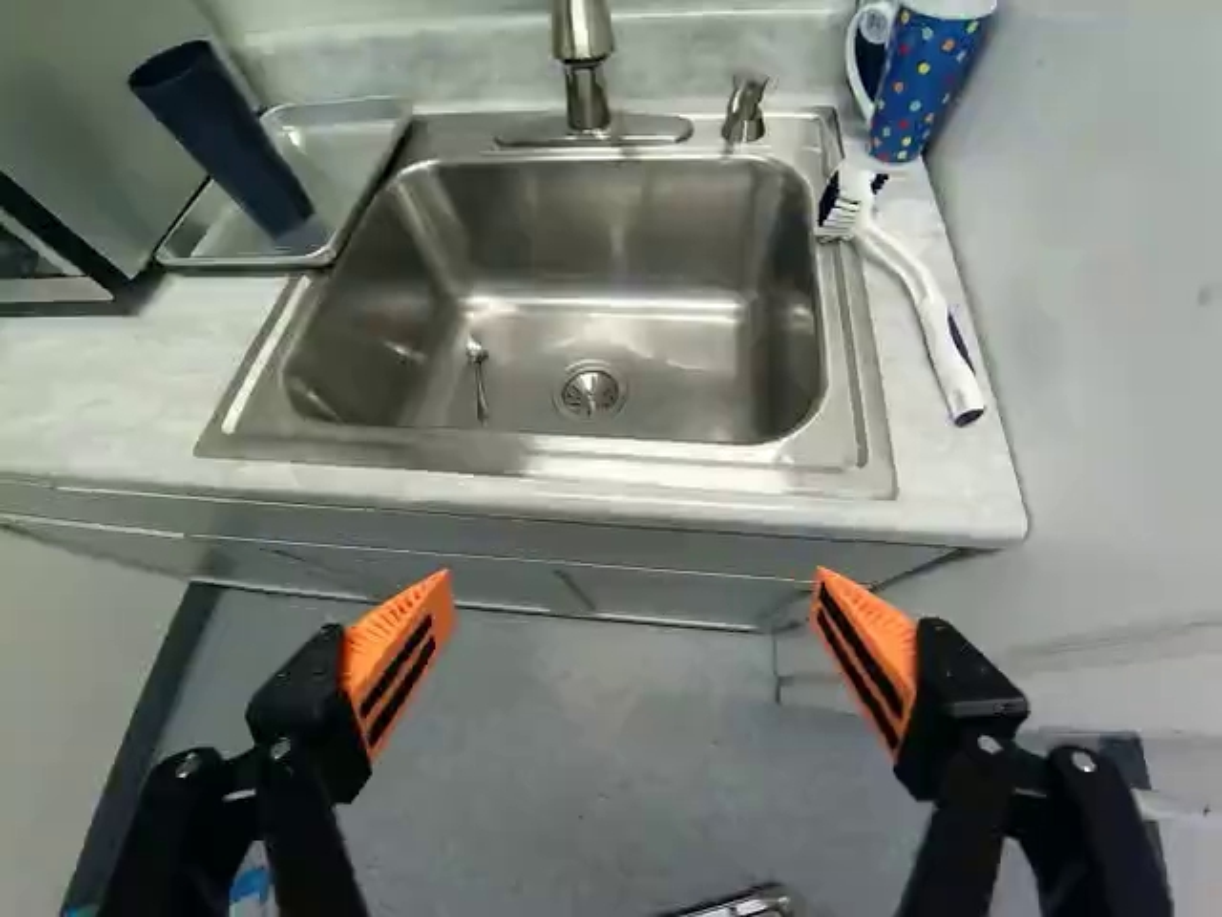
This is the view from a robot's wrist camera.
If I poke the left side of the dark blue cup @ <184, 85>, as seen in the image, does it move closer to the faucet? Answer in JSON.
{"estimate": "yes"}
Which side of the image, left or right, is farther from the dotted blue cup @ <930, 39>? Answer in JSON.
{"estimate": "left"}
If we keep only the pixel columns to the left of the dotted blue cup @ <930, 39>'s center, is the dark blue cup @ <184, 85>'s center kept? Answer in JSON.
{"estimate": "yes"}
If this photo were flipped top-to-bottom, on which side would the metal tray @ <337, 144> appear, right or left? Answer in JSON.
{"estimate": "left"}
